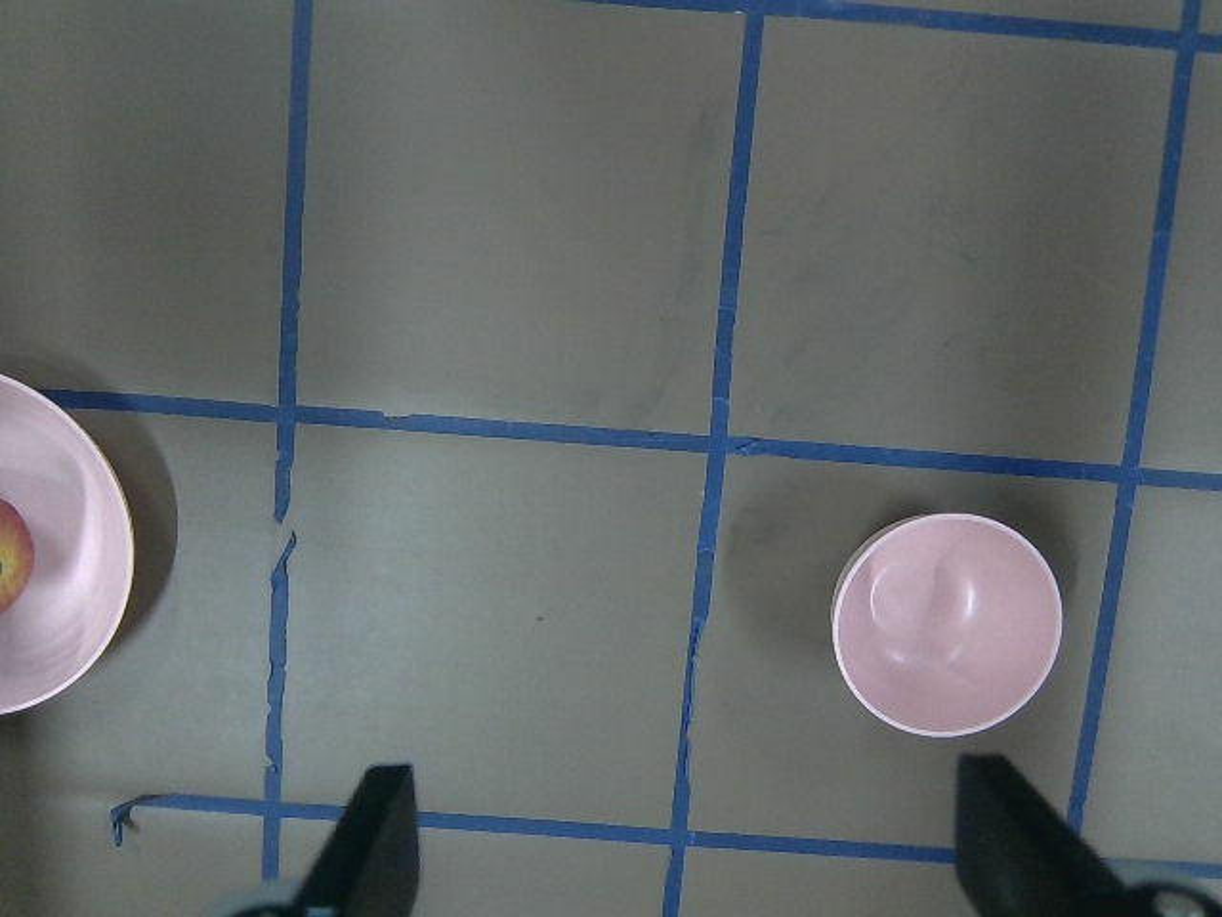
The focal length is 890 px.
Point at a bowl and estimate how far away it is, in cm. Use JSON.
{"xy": [948, 600], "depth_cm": 51.0}
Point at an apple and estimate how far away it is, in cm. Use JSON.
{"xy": [14, 533], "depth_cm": 47.5}
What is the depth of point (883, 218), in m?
0.485
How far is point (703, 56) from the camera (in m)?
0.474
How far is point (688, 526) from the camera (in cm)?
50.7
